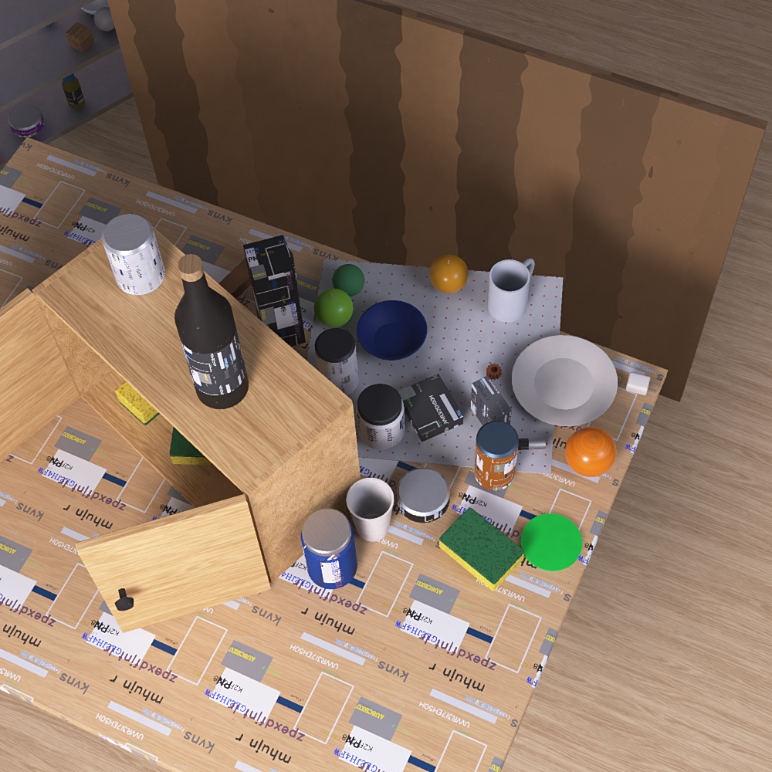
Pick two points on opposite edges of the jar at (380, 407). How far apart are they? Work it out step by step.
Physical span: about 10.9 cm
Edge pixels: (380, 384), (380, 448)
Span in pixels = 448 - 384 = 64 px
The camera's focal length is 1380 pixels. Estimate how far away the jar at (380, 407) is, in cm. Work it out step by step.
Distance from the camera = focal length * physical span / span in pixels = 1380 * 10.9 / 64 = 235.0 cm
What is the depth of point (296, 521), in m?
2.062
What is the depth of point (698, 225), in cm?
251.5
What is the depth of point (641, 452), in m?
2.971
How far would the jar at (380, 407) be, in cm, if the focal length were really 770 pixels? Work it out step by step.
Distance from the camera = focal length * physical span / span in pixels = 770 * 10.9 / 64 = 131.1 cm
